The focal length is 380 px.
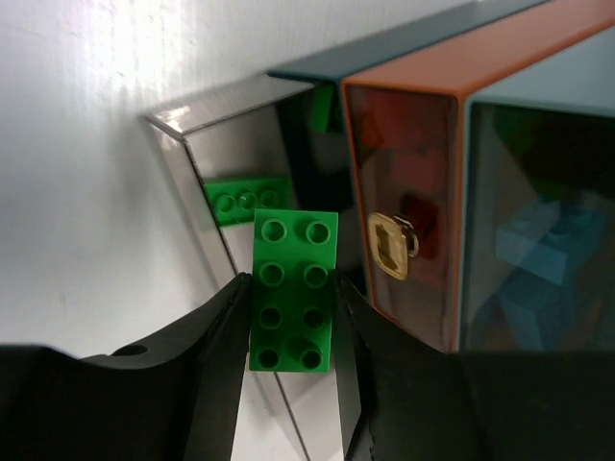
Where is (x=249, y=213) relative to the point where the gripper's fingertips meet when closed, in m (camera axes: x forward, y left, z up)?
(0.117, 0.035, 0.032)

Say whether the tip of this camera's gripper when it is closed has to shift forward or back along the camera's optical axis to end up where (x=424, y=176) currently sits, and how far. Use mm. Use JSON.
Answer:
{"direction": "forward", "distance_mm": 22}

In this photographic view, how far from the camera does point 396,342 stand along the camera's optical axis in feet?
0.258

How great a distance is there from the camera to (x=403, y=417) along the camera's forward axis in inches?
2.03

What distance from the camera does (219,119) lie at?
0.175 meters

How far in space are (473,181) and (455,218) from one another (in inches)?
0.85

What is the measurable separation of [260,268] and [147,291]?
160 mm

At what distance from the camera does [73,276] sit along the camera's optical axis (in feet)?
0.758

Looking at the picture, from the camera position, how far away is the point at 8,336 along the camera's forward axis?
0.731 feet

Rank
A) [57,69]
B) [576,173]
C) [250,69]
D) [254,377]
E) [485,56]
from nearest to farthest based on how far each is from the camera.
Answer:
1. [576,173]
2. [485,56]
3. [57,69]
4. [250,69]
5. [254,377]

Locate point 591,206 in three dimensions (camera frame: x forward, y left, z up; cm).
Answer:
(11.8, -9.0, 1.0)

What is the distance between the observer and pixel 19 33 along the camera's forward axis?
0.577 feet

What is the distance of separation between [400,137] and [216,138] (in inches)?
5.13

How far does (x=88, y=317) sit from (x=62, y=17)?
175 mm

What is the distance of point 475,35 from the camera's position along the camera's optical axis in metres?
0.209

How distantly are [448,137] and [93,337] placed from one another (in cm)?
25.1

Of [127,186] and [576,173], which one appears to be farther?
[127,186]

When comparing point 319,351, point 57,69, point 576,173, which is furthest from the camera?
point 57,69

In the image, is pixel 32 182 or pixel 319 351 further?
pixel 32 182

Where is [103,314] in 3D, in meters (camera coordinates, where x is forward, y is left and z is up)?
(0.251, 0.138, -0.053)

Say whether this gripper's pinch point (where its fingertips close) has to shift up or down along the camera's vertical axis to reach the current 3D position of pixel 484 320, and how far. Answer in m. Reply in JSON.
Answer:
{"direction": "down", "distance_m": 0.025}

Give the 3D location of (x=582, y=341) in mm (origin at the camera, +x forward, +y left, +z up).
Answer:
(144, -106, -41)

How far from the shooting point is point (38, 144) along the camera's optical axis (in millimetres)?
196

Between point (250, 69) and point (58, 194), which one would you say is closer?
point (58, 194)

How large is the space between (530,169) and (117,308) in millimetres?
253

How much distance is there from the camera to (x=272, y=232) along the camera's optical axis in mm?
141

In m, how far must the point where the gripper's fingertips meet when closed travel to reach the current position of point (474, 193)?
0.081
